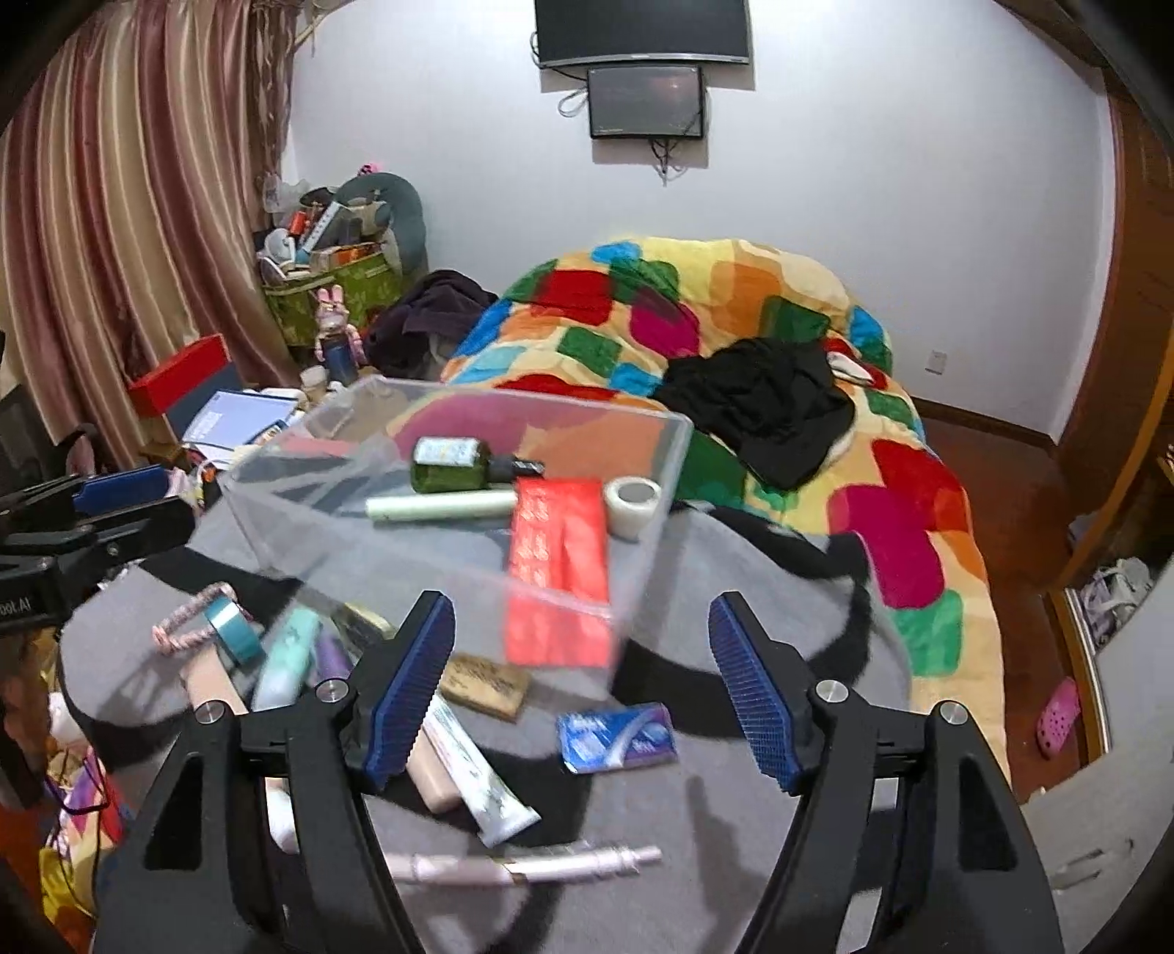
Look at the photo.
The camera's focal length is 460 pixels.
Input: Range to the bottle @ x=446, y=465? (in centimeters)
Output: 29.9cm
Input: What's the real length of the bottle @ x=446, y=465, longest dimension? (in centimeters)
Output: 9.3cm
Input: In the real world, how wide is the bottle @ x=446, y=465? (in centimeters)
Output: 3.5cm
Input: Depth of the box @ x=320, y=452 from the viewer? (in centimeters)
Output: 29.8cm
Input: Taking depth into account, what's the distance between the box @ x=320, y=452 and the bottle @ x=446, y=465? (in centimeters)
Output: 10.2cm
